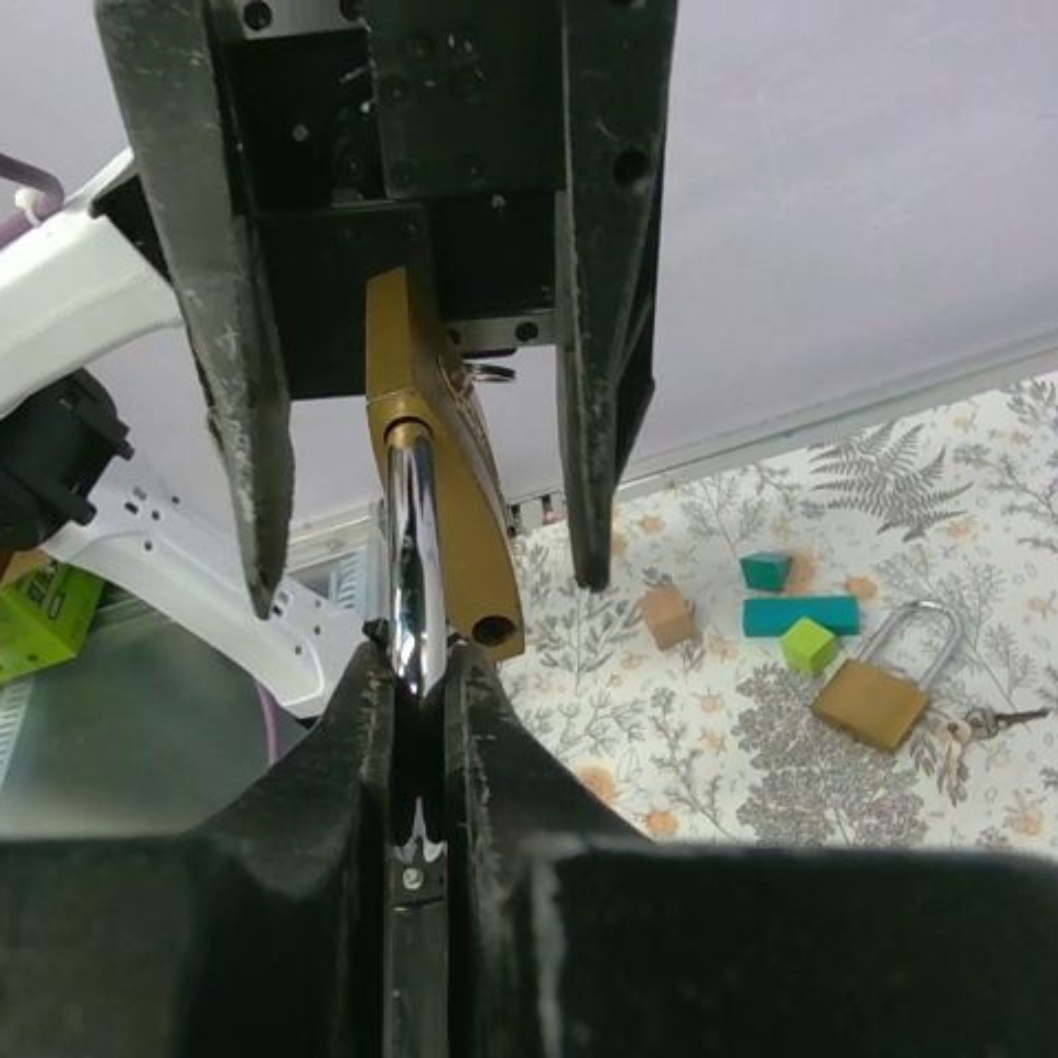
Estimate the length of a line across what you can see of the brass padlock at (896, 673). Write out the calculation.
Real span: about 5.3 cm
Opposite edges: (862, 648), (928, 696)
Span in the image = sqrt((928 - 862)^2 + (696 - 648)^2) = 82 px
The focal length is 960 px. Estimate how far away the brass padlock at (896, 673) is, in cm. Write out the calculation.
Depth = focal length * real span / span in the image = 960 * 5.3 / 82 = 62.0 cm
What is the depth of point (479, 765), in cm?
9.2
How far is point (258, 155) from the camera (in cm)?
21.0
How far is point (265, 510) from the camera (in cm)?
19.0
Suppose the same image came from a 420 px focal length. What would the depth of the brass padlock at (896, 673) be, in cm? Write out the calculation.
Depth = focal length * real span / span in the image = 420 * 5.3 / 82 = 27.1 cm
